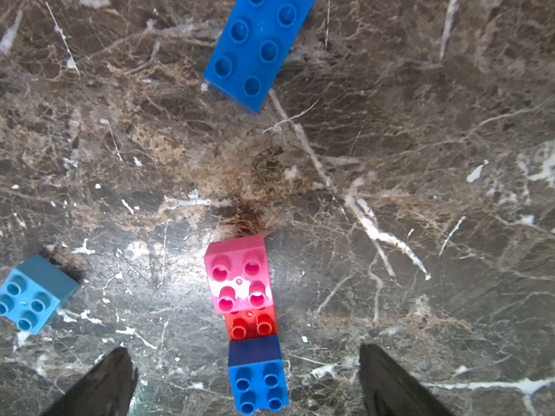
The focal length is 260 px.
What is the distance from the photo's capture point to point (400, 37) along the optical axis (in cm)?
15.2

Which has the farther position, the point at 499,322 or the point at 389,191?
the point at 499,322

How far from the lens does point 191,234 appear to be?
0.16 metres

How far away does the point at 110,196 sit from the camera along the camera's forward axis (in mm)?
148

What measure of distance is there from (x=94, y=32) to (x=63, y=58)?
0.02 m

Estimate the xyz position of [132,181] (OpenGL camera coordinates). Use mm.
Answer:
(-90, 15, -148)

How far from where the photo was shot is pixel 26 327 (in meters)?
0.14

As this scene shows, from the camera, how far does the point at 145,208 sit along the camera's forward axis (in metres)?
0.15

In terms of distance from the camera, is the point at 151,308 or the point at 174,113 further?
the point at 151,308

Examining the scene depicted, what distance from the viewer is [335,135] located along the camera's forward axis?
0.16 metres

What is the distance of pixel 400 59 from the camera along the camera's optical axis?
15.4 centimetres

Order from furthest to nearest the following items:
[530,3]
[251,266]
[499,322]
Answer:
[499,322] → [530,3] → [251,266]

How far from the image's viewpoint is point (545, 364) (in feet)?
0.72

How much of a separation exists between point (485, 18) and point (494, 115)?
4.9 cm

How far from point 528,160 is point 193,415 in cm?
28.5

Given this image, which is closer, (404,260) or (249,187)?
(249,187)

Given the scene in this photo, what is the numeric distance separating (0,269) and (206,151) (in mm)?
160

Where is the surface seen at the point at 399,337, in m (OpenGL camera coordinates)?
(0.088, -0.089, -0.198)

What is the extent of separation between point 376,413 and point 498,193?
0.16m

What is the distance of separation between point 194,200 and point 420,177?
5.54 inches

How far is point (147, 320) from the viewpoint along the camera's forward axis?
0.17 metres

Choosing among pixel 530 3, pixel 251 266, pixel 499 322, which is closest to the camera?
pixel 251 266

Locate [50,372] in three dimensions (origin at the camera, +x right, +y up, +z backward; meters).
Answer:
(-0.171, -0.115, -0.170)
